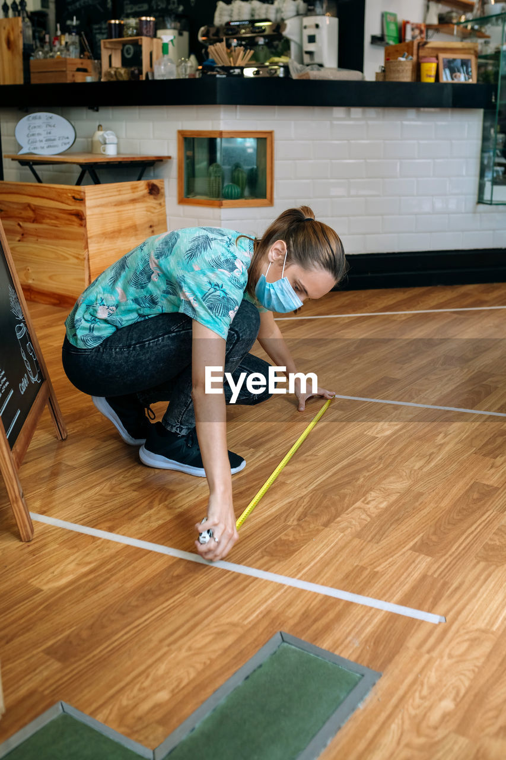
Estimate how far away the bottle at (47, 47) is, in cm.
501.6
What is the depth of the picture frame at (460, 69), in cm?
442.6
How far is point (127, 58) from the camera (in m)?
4.688
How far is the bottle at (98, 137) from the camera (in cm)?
412.5
